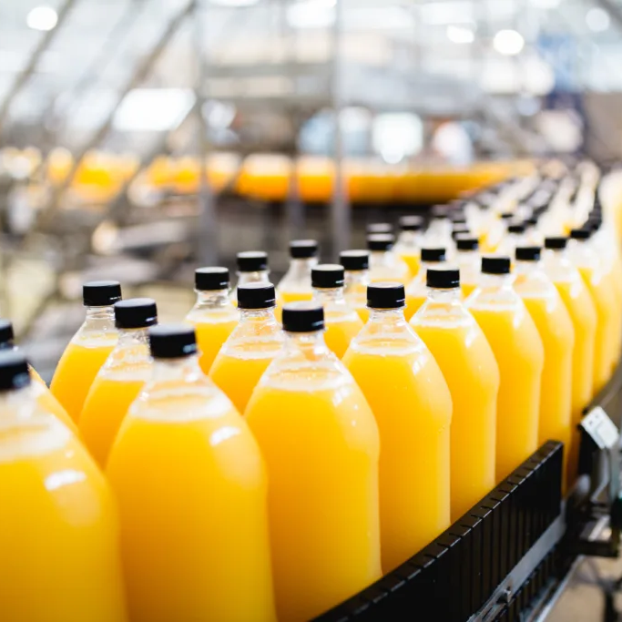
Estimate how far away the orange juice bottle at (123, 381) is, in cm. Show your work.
Opposite edges: (149, 298), (98, 463)
Actual span ≈ 16.5 cm
Span in pixels = √((149 − 98)² + (463 − 298)²) = 173 px
Focal length ≈ 750 px
Depth = focal length × actual span ÷ span in pixels = 750 × 16.5 ÷ 173 = 71.5 cm
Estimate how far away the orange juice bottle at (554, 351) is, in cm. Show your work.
Opposite edges: (528, 245), (569, 484)
Actual span ≈ 34.2 cm
Span in pixels = √((569 − 528)² + (484 − 245)²) = 242 px
Depth = focal length × actual span ÷ span in pixels = 750 × 34.2 ÷ 242 = 106.0 cm
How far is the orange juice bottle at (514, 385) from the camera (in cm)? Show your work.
Opposite edges: (488, 255), (523, 462)
Actual span ≈ 26.8 cm
Span in pixels = √((523 − 488)² + (462 − 255)²) = 210 px
Depth = focal length × actual span ÷ span in pixels = 750 × 26.8 ÷ 210 = 95.7 cm
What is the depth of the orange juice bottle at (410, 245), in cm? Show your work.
Opposite edges: (417, 215), (411, 274)
Actual span ≈ 10.8 cm
Span in pixels = √((417 − 411)² + (274 − 215)²) = 59 px
Depth = focal length × actual span ÷ span in pixels = 750 × 10.8 ÷ 59 = 137.3 cm
